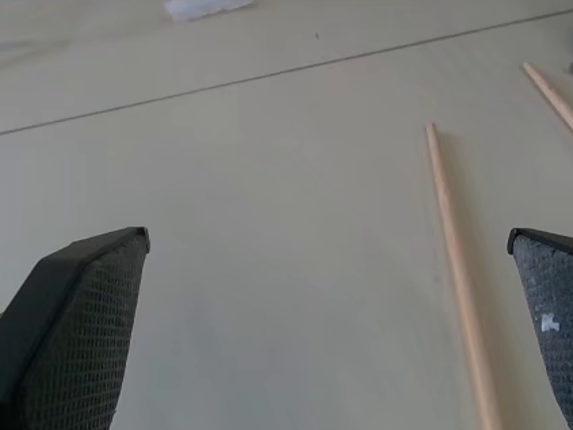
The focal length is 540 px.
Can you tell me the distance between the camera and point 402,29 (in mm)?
303

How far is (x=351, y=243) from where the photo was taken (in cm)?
20.8

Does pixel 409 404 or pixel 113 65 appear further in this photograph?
pixel 113 65

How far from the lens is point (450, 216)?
216 millimetres

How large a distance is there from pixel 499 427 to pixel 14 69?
269 millimetres

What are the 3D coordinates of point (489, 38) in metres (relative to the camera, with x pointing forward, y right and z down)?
(0.299, 0.114, -0.099)

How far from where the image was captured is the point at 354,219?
21.6 centimetres

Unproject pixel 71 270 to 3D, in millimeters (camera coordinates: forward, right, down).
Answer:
(75, -30, 8)

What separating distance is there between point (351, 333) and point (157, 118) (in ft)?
0.444

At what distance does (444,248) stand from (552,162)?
75 mm

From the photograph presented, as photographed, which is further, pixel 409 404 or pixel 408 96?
pixel 408 96

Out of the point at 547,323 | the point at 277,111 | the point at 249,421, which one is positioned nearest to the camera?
the point at 547,323

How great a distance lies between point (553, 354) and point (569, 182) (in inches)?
6.51

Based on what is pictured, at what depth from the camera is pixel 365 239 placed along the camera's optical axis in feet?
0.688

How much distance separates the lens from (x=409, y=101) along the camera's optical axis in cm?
26.3

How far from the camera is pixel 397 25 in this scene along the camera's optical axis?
0.305 m

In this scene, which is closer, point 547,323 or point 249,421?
point 547,323

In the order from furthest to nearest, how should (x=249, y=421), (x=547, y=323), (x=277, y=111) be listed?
(x=277, y=111) > (x=249, y=421) > (x=547, y=323)

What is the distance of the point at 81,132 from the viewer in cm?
24.2

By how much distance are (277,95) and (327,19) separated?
7.5 cm

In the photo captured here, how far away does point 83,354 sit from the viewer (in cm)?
7.3

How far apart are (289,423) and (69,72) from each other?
8.08 inches

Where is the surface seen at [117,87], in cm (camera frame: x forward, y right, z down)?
(26.3, -8.4, -6.3)
